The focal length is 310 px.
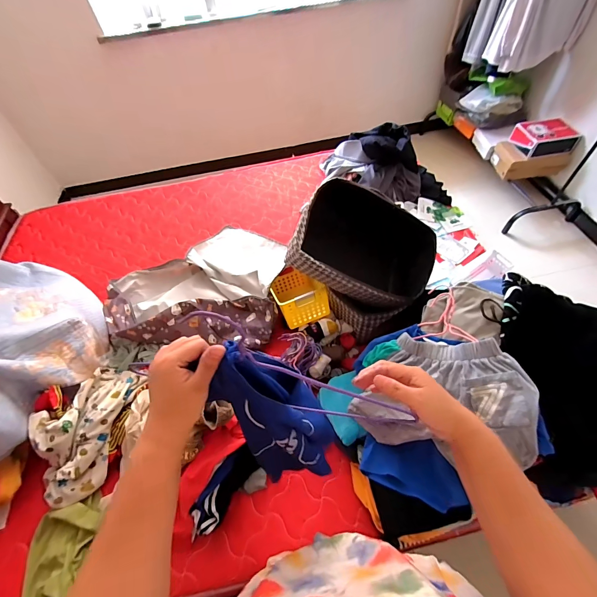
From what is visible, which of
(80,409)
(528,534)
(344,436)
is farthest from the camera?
(80,409)

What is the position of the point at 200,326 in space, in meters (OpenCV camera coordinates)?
(-0.329, 0.095, 1.052)

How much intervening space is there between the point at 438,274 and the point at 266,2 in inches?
76.97

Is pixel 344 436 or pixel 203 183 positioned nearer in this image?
pixel 344 436

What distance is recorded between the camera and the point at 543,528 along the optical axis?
321mm

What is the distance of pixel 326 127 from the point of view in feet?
7.752

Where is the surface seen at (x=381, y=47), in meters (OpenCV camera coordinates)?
(0.547, -1.659, 2.070)

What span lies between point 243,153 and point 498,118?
5.896ft

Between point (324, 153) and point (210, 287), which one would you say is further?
point (324, 153)

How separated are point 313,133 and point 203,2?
1.010 m

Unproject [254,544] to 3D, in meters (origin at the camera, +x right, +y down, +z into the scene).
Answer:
(-0.116, 0.658, 0.838)

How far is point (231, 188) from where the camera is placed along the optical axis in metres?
1.647

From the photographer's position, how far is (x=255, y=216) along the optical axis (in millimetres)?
1537

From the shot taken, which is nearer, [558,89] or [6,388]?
[6,388]

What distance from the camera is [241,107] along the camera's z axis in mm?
2289

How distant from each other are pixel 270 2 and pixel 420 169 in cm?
139.2

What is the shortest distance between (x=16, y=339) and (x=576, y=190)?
2.627 m

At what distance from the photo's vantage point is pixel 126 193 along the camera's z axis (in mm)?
1708

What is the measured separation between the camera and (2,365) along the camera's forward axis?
887mm

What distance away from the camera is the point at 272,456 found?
598 millimetres

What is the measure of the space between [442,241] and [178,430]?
1.313 metres

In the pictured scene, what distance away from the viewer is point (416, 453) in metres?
0.772

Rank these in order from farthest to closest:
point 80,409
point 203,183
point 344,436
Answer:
point 203,183 → point 80,409 → point 344,436
